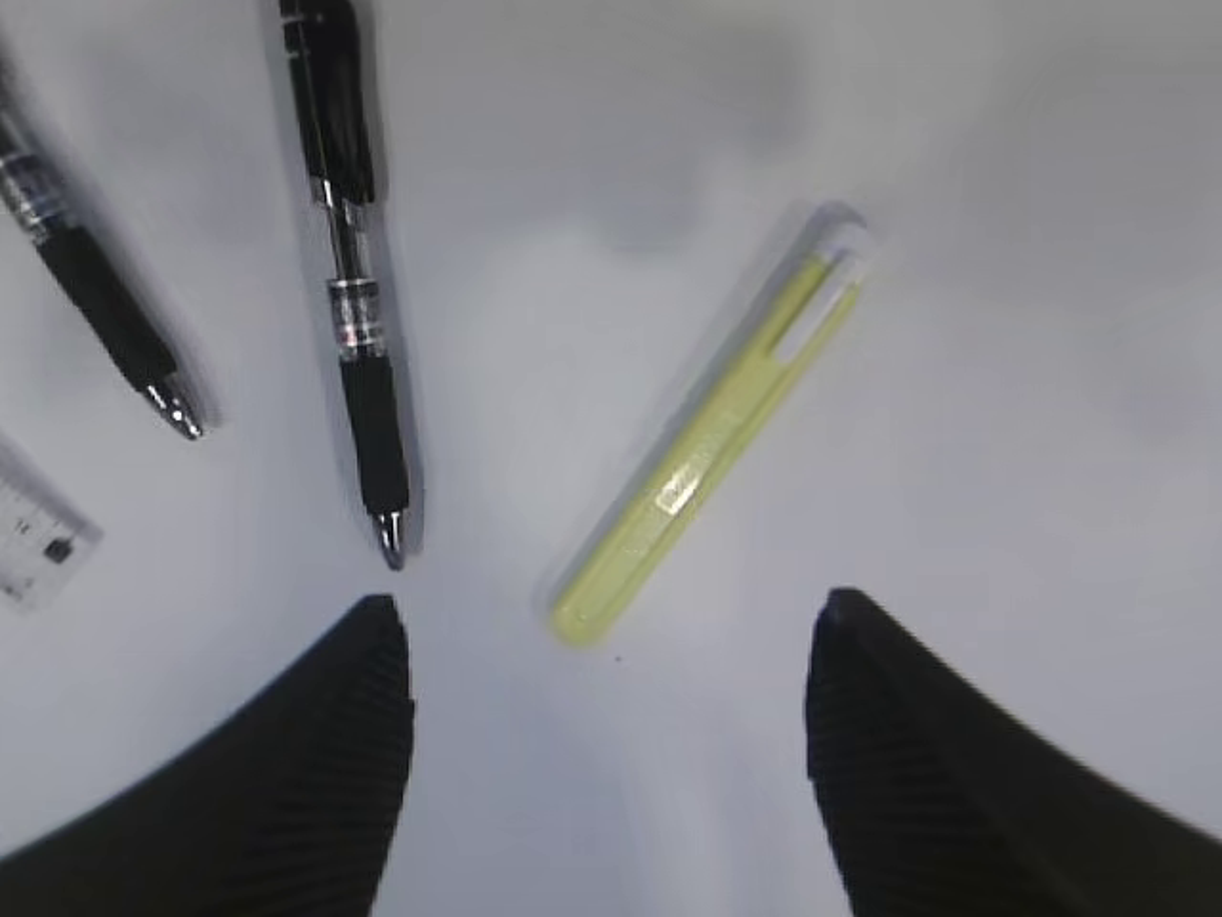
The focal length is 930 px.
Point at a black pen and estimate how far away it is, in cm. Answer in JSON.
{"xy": [31, 190], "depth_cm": 21.2}
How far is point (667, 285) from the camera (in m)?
0.23
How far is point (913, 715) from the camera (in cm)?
8.7
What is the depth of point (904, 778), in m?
0.09
